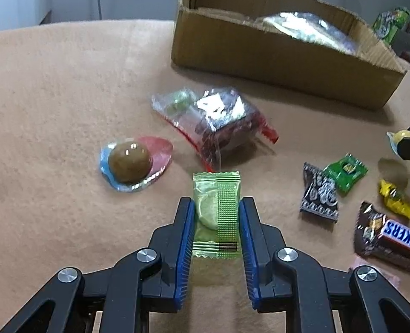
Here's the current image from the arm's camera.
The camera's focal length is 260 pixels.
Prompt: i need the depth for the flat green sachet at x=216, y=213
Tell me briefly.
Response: Looks like 11.9 cm.

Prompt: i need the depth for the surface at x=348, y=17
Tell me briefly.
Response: Looks like 31.1 cm.

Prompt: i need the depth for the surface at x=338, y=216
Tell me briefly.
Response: Looks like 16.2 cm.

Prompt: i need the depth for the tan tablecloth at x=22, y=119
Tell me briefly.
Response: Looks like 17.3 cm.

